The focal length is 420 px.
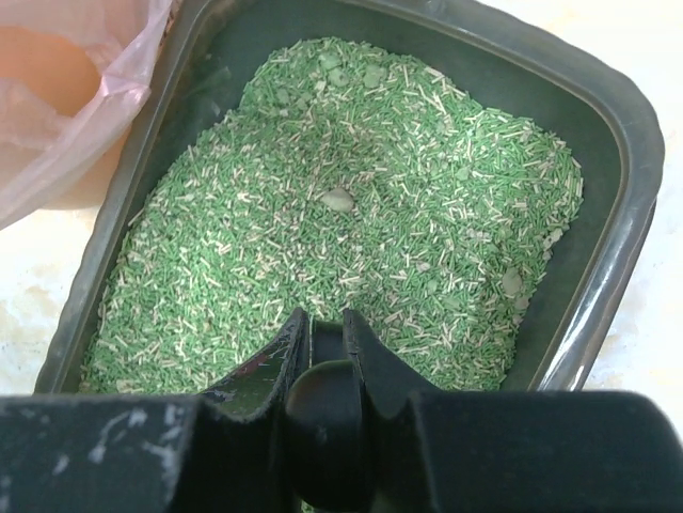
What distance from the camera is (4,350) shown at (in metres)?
0.323

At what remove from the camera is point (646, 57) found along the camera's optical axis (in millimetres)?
255

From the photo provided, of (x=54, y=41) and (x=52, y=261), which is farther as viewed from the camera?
(x=52, y=261)

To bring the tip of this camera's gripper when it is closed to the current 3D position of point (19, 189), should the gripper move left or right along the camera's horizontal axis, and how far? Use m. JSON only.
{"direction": "left", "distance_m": 0.114}

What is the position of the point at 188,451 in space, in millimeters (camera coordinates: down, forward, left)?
(15, 32, 12)

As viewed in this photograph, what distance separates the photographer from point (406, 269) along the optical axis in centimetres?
25.0

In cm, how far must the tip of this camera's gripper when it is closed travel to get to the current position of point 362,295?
10.0

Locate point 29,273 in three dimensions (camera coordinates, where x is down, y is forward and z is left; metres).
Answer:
(0.010, 0.322, 0.243)

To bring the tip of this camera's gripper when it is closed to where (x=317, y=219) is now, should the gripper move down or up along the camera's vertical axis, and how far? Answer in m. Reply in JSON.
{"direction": "up", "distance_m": 0.044}

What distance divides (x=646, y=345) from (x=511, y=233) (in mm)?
105

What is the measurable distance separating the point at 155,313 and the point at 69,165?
0.116m

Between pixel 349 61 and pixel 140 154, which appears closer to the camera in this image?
pixel 140 154

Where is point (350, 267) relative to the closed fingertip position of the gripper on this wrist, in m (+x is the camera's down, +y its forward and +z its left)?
(-0.016, 0.100, -0.009)

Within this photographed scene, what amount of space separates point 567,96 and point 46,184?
206mm

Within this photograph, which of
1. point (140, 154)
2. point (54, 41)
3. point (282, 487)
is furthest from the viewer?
point (140, 154)

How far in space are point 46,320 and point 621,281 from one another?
373mm

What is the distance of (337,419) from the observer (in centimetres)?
7.8

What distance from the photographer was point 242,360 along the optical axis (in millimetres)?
258

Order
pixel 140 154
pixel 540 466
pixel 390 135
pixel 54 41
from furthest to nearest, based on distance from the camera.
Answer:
pixel 390 135 > pixel 140 154 > pixel 54 41 > pixel 540 466

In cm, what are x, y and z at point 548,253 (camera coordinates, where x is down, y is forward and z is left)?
(-0.4, 24.7, -12.3)

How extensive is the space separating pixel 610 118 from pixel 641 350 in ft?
0.542

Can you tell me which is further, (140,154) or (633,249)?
(140,154)

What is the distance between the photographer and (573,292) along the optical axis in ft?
0.568

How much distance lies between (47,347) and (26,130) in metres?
0.236

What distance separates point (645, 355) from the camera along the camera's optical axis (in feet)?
0.817

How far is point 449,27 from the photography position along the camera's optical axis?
0.534 ft

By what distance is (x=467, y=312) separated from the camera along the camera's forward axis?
0.809ft
